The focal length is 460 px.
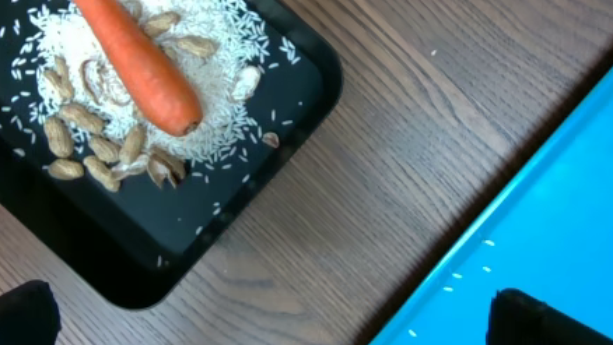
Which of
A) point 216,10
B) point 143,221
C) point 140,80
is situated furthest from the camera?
point 143,221

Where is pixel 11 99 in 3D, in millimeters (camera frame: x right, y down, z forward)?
(-185, -45, 270)

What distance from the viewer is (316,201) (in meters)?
0.278

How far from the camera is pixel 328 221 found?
0.280 metres

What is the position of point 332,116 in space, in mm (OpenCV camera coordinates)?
(15, -33, 270)

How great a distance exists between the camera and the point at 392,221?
27.8 cm

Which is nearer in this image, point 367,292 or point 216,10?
point 216,10

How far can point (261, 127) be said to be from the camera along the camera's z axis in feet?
0.878

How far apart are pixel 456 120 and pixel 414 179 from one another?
4.2 centimetres

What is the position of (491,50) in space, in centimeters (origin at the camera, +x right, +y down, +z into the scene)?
(10.5, -6.9, 26.2)

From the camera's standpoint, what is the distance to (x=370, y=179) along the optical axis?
27.5 cm

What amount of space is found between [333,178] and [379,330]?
9.9cm

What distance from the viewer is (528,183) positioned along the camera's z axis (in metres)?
0.266

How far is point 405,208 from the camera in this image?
0.908 ft

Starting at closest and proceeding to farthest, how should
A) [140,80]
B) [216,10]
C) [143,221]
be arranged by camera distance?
[140,80], [216,10], [143,221]

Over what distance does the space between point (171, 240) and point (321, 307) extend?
102 millimetres

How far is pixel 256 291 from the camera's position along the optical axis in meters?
0.288

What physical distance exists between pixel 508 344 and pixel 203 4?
23.1 centimetres

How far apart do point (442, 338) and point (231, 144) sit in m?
0.172

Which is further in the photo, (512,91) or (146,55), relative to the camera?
(512,91)

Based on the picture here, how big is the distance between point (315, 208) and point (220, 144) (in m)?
0.069

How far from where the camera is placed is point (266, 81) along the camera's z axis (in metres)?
0.264
